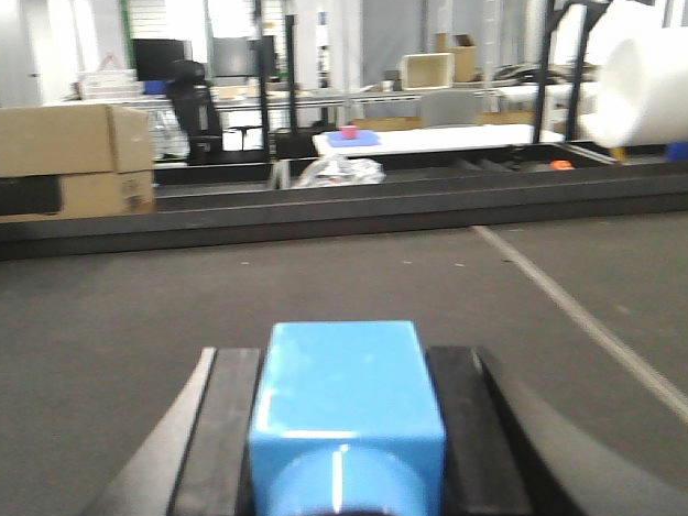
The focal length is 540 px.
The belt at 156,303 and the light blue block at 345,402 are 83 centimetres apart.
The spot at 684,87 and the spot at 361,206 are 99 centimetres apart.
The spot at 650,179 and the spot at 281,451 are 131 centimetres apart.
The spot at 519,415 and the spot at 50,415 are 65 centimetres apart.
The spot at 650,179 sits 119 centimetres from the camera.
